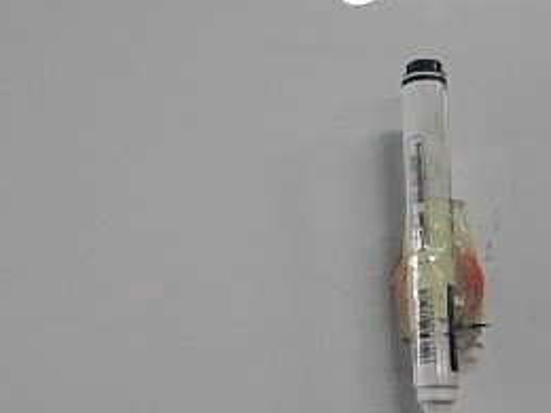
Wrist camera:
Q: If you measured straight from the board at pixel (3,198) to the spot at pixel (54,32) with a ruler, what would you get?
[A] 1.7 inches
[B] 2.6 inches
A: [B]
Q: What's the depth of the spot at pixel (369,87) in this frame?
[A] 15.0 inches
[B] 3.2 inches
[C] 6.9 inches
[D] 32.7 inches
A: [A]
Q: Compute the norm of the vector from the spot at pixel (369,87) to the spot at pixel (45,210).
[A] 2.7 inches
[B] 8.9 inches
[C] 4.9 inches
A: [C]
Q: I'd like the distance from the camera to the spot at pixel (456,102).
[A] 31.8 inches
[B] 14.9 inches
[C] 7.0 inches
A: [B]
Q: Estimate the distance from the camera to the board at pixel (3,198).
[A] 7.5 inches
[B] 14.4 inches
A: [B]
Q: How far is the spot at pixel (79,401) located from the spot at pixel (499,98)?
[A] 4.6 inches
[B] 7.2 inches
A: [B]
